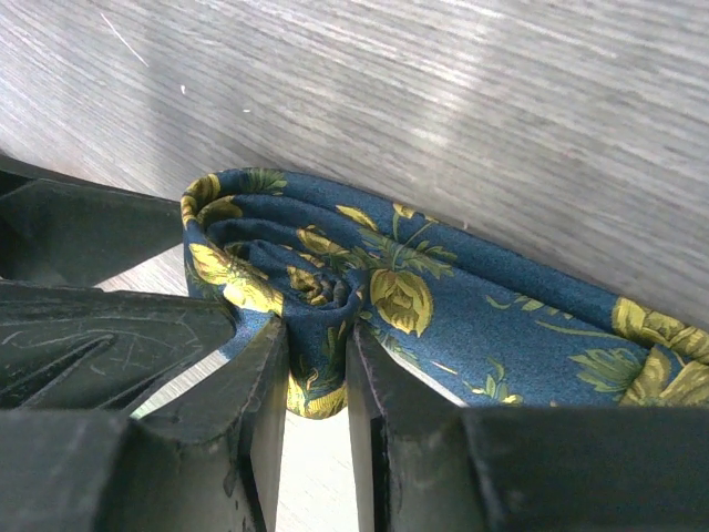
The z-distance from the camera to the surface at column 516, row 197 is 0.13 meters.
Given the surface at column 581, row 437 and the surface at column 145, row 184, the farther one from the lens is the surface at column 145, row 184.
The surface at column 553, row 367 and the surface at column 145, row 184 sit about 0.20 meters from each other.
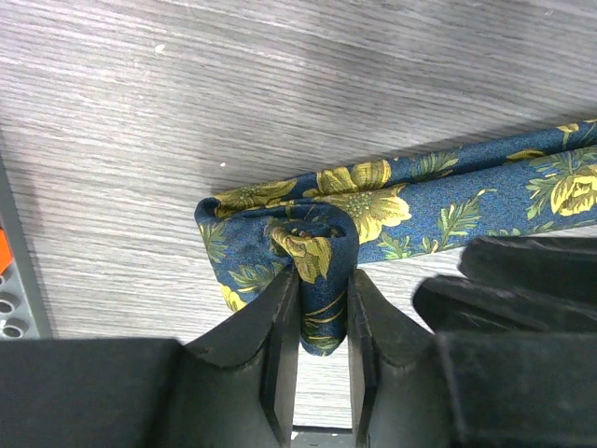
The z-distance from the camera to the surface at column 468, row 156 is 0.15 meters.
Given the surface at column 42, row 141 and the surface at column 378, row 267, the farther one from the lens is the surface at column 378, row 267.
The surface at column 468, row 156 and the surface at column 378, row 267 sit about 0.07 meters from each other.
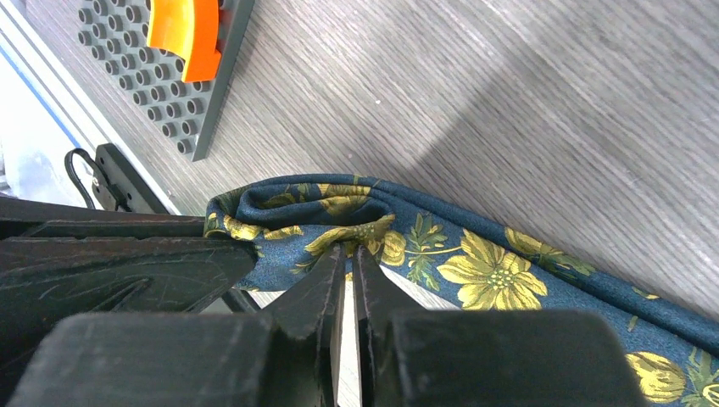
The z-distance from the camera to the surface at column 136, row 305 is 0.11 meters.
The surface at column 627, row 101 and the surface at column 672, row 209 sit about 0.04 meters from each other.
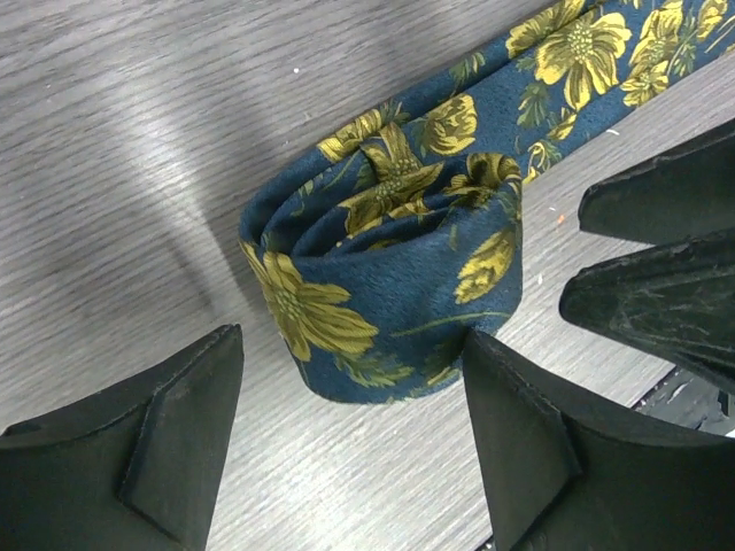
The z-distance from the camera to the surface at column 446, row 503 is 0.24 meters.
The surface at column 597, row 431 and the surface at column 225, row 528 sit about 0.15 meters from each other.
